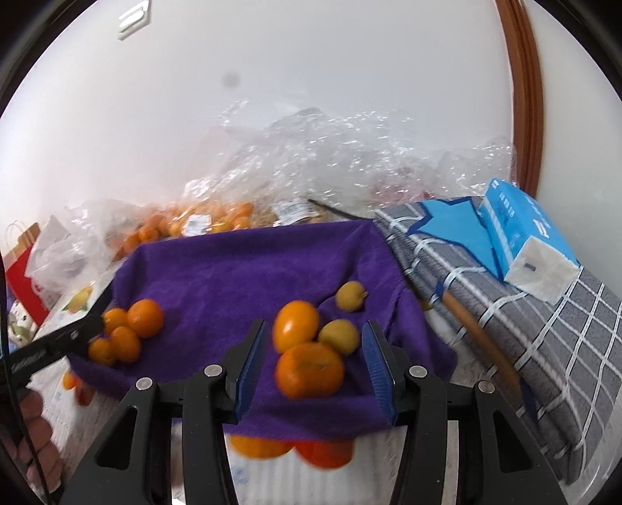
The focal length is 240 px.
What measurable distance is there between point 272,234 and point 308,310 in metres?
0.134

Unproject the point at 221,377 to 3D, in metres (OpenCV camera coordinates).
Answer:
(-0.032, 0.038, 0.070)

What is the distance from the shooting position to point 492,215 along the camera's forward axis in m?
0.230

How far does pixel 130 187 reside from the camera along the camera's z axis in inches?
15.68

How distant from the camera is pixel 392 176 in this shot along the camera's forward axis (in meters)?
0.347

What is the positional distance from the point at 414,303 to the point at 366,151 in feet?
0.936

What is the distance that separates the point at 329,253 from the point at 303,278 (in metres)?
0.045

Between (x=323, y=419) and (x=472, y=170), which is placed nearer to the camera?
(x=323, y=419)

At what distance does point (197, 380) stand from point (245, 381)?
0.017 metres

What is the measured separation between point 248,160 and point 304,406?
376 mm

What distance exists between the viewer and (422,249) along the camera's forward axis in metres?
0.193

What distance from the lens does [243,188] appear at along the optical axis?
1.194 feet

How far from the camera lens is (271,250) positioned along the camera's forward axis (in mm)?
279

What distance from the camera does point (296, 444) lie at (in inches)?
4.69

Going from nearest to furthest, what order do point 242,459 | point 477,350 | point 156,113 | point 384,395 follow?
1. point 384,395
2. point 242,459
3. point 477,350
4. point 156,113

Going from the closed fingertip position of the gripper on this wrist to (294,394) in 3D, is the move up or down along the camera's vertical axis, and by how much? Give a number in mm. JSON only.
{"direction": "down", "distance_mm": 41}

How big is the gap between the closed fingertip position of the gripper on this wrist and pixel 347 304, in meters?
0.071

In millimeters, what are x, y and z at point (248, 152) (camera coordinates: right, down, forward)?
(-115, -190, 365)

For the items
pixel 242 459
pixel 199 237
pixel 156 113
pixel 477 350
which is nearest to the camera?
pixel 242 459

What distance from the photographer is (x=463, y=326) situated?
0.159 metres

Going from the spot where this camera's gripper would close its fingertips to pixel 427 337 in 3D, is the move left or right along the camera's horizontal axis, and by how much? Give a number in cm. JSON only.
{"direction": "right", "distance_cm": 7.2}

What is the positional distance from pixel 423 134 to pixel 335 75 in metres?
0.190

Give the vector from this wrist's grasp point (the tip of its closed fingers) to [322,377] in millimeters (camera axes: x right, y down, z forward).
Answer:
(3, 30, 0)

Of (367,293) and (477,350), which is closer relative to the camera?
(477,350)

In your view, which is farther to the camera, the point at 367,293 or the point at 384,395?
the point at 367,293

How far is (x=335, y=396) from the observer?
0.139 meters

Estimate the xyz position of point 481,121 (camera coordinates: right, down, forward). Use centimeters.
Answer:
(33.3, -28.8, 33.0)
